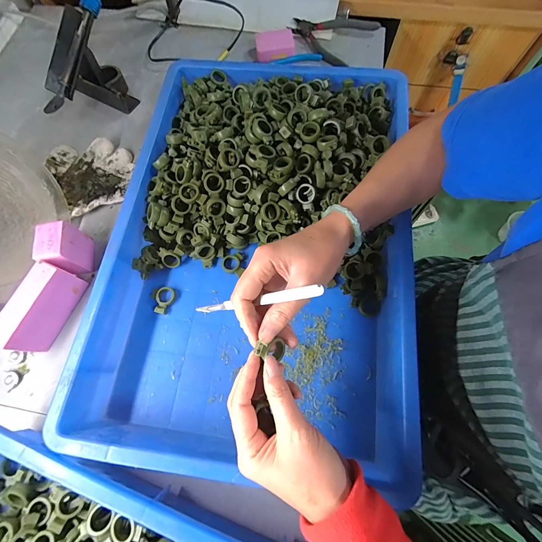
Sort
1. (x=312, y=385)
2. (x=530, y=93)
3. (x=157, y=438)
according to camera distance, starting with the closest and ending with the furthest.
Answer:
(x=530, y=93) < (x=157, y=438) < (x=312, y=385)

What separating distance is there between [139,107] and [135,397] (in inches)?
20.57

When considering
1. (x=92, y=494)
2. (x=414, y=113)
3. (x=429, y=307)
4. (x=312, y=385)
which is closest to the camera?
(x=92, y=494)

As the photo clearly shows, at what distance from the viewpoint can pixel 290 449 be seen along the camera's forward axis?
0.718 feet

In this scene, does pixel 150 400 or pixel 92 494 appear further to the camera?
pixel 150 400

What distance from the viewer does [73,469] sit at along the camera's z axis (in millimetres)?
279

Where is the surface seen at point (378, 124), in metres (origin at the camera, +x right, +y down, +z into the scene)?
(0.161, -0.220, 0.429)

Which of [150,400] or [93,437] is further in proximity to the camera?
[150,400]

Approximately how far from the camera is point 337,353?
1.219 feet

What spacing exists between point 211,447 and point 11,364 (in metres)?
0.30

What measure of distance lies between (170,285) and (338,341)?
246 mm

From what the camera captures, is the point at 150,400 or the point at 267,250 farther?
the point at 150,400

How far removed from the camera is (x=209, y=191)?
0.38 metres

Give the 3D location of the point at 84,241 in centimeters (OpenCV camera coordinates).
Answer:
(-27.5, -4.3, 42.1)

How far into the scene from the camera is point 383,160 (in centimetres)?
31.4

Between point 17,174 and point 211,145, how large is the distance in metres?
0.27

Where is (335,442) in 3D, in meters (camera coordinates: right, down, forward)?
(0.077, 0.203, 0.339)

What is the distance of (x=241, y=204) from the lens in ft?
1.27

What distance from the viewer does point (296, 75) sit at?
0.45m

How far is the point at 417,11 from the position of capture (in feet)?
2.02

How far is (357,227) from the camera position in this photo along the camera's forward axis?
272mm

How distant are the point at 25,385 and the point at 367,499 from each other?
433mm

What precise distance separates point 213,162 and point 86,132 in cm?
31.9
